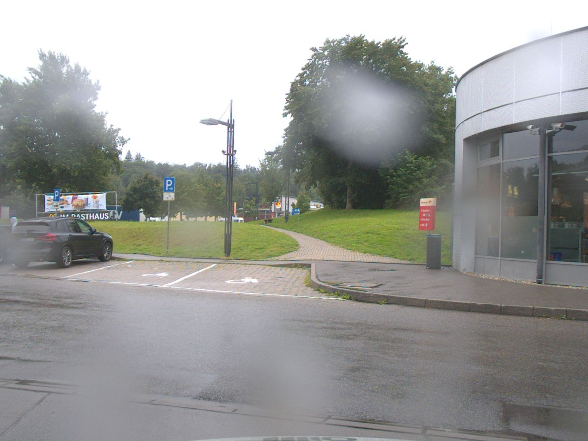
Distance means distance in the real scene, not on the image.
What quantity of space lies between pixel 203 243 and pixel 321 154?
80.7 feet

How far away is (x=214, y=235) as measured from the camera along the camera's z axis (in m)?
27.9

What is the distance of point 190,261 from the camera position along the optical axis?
2140 centimetres

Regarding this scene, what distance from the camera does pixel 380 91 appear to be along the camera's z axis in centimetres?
4164

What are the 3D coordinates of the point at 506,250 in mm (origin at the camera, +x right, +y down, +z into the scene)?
(5501, 744, 15528)

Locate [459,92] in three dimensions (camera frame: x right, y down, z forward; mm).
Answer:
(5050, -3709, 18206)

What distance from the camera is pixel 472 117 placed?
54.2 ft

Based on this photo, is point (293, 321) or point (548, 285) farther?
point (548, 285)

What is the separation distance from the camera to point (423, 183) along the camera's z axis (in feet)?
132

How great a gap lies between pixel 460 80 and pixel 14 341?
14305mm

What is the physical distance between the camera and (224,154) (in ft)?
76.1

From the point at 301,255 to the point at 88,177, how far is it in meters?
40.5

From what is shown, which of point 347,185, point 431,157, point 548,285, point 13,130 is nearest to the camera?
point 548,285

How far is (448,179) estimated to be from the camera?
4093 centimetres

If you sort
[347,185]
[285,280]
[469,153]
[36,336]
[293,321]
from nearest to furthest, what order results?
[36,336] → [293,321] → [285,280] → [469,153] → [347,185]

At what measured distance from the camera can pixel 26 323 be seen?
344 inches

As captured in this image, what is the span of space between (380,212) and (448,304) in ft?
101

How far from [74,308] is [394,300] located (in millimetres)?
5807

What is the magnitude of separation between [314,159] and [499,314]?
39897 mm

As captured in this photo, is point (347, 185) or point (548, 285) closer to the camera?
point (548, 285)

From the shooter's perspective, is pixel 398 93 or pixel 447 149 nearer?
pixel 447 149

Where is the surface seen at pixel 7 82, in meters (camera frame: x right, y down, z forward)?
(-23.48, -10.79, 47.94)

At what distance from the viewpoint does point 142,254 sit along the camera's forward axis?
24.9 meters
